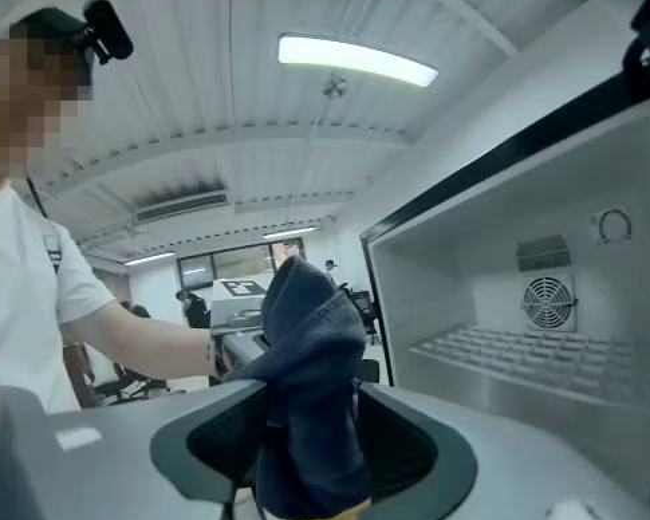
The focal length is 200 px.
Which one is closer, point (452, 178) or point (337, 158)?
point (452, 178)

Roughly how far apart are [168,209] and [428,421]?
3.386 m

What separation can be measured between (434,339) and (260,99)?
225.4 cm

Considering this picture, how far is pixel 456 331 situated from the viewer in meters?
0.350

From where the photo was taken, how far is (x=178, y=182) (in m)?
2.369

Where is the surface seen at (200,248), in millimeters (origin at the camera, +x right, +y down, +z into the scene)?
(-2781, -307, 4098)

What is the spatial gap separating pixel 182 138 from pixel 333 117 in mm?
1630

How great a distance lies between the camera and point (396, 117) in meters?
2.220

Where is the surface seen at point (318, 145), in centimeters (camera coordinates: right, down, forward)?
(-7.4, -149.3, 249.3)

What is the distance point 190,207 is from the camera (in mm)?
2535

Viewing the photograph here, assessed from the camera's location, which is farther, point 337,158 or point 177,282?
point 177,282

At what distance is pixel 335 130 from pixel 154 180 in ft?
7.828

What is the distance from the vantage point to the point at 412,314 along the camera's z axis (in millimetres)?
343

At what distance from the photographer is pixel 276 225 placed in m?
4.523

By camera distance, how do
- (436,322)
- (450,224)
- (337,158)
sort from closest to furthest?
(450,224) → (436,322) → (337,158)

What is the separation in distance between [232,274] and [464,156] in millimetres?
4510

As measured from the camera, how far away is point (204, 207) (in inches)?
102.57

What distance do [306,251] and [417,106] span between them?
3.436m

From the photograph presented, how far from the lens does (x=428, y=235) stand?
11.80 inches

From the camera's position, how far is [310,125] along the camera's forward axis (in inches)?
84.24

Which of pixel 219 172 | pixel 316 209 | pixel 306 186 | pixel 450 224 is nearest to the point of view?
pixel 450 224

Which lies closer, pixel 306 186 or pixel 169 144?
pixel 169 144

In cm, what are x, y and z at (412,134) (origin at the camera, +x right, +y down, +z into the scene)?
(121.0, -175.7, 253.2)
